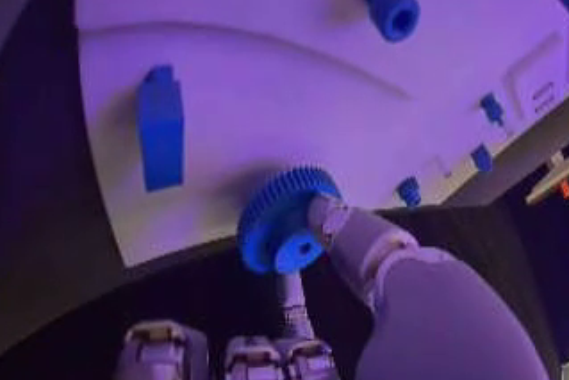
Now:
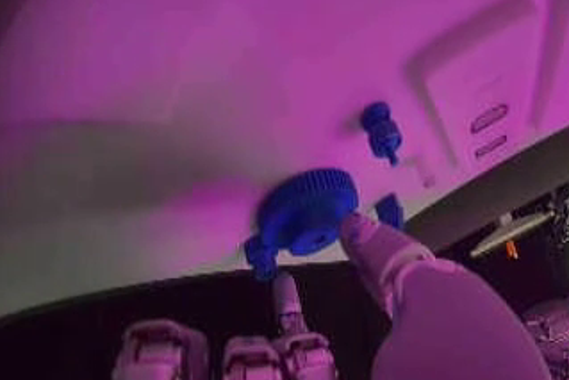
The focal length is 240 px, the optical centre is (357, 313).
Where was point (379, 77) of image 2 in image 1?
[493, 83]
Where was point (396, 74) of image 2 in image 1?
[500, 80]
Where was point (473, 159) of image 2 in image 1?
[534, 113]
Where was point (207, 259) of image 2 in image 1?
[376, 197]
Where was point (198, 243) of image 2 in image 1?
[380, 182]
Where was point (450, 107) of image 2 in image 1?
[523, 91]
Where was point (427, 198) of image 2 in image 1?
[502, 146]
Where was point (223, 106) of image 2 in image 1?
[437, 100]
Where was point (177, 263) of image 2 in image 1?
[361, 198]
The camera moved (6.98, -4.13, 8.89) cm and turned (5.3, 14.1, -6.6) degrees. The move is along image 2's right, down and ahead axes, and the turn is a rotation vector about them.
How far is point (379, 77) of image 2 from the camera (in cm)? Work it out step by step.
Same point in image 1: (493, 83)
Lens distortion: too large to triangulate
Depth by eye ≈ 7.2 cm
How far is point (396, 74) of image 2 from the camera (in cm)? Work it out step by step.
Same point in image 1: (500, 80)
Lens distortion: too large to triangulate
Depth by eye ≈ 7.2 cm
